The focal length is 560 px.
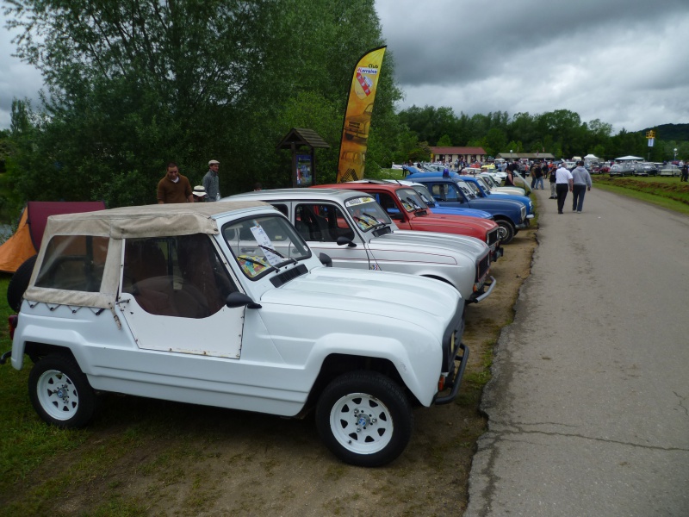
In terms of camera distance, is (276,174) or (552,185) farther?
(552,185)

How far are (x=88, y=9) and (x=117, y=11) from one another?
782 mm

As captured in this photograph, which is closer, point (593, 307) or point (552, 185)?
point (593, 307)

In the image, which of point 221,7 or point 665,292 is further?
point 221,7

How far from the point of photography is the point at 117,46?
52.9 feet

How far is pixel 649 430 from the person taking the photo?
4402 mm

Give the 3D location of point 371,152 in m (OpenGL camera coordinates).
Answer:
(1.17, 4.53, -23.98)

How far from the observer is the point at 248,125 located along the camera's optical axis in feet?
57.4

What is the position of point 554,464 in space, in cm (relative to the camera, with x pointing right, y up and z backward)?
(149, -146, -395)

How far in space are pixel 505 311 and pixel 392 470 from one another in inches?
188

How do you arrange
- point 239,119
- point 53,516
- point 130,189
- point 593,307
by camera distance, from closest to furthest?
point 53,516 → point 593,307 → point 130,189 → point 239,119

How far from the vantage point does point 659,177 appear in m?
54.8

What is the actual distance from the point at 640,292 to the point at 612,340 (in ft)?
8.80

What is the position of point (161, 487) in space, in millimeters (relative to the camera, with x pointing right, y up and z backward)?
(-1263, -1577, -3850)

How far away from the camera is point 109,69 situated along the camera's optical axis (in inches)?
624

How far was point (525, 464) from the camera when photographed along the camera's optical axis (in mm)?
3975

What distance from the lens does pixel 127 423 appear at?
4.88 m

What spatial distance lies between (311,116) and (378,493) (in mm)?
19319

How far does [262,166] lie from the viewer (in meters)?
18.7

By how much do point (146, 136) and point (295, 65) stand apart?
5.80 meters

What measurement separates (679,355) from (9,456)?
6.44m

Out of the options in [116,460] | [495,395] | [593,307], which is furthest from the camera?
[593,307]

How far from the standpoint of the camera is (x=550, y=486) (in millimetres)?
3684
